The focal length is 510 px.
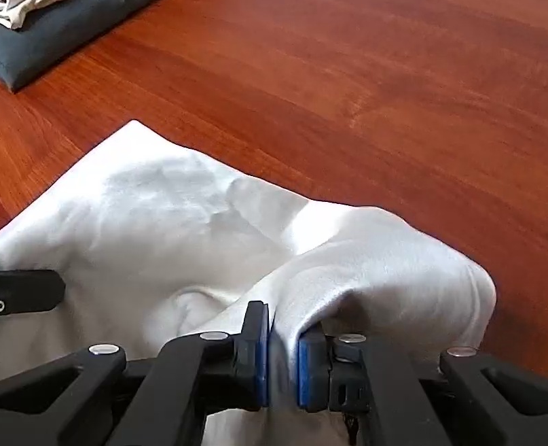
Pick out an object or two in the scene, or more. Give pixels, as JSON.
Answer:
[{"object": "garment", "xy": [160, 222]}]

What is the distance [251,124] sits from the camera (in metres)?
0.461

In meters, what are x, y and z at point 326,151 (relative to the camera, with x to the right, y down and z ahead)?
(0.044, -0.059, 0.416)

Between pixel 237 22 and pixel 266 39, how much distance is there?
69 millimetres

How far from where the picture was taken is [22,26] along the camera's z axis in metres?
0.598

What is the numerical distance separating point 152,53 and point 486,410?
612mm

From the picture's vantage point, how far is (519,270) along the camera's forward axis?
1.001 ft

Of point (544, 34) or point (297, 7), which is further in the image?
point (297, 7)

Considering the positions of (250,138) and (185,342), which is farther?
(250,138)

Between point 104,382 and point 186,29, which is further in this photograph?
point 186,29

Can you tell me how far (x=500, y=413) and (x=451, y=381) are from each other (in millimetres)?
16

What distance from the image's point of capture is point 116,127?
1.676ft

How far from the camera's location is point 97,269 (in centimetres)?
20.6

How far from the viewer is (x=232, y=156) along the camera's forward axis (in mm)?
438

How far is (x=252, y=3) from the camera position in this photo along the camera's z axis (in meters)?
0.620

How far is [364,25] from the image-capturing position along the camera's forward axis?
529 mm

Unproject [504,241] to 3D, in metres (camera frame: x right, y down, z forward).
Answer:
(0.159, 0.014, 0.322)

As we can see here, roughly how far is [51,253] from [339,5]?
494 millimetres
